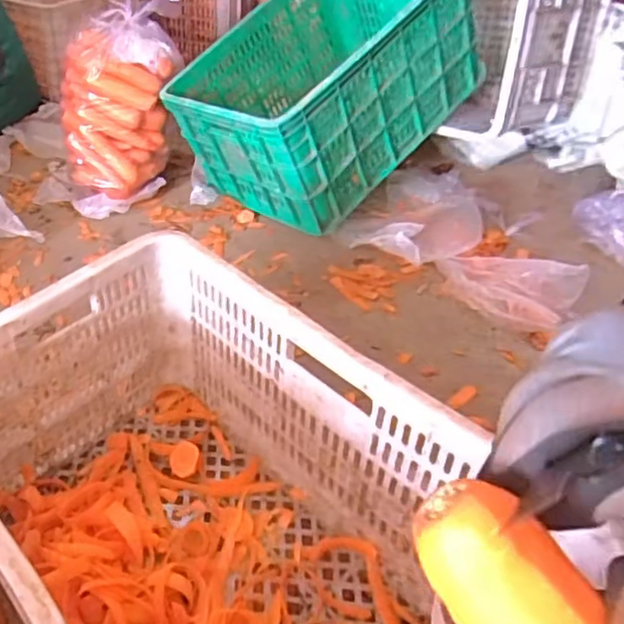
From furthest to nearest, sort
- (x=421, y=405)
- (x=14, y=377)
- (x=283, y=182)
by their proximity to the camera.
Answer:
(x=283, y=182)
(x=14, y=377)
(x=421, y=405)

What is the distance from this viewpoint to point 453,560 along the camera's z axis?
25.9cm

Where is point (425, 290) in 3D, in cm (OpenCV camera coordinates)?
(17.2, -4.4, 113.4)

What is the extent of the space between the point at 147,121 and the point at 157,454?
2.202 feet

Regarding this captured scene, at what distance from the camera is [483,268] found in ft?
3.656

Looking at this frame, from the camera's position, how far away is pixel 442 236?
3.768 ft

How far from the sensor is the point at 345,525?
0.764 m

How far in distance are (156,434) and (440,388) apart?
15.91 inches

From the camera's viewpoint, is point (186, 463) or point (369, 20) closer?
point (186, 463)

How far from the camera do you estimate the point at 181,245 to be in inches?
27.70

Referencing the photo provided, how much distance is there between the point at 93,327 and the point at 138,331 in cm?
8.2

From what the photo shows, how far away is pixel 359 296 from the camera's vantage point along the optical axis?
1097 mm

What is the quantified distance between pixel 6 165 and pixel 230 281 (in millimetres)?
895

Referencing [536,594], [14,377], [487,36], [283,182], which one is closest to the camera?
[536,594]

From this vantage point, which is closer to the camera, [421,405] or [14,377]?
[421,405]

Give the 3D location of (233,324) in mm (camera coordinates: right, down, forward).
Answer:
(-94, 12, 718)

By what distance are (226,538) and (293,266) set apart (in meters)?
0.527

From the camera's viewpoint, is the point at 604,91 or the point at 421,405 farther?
the point at 604,91

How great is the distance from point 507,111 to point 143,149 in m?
0.657

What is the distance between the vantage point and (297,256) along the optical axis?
1.161 m

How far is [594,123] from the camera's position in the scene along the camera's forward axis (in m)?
1.333

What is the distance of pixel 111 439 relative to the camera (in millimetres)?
804

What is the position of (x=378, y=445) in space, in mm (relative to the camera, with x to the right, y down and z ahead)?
(52, 120, 643)
